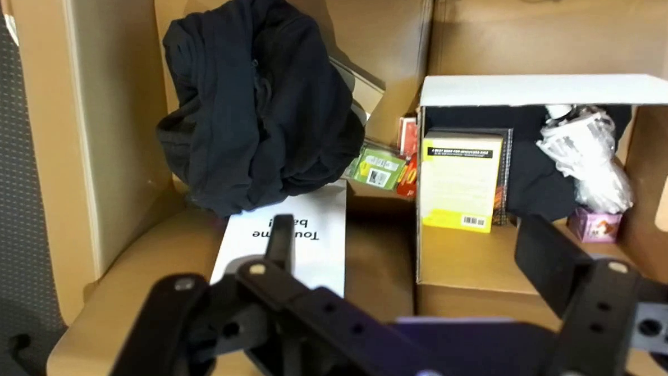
Prompt: Where in the image do you see a yellow book, and how far from the camera (in meters)? Answer "NOT_FOUND" if you can't see it.
Response: (461, 179), 0.790 m

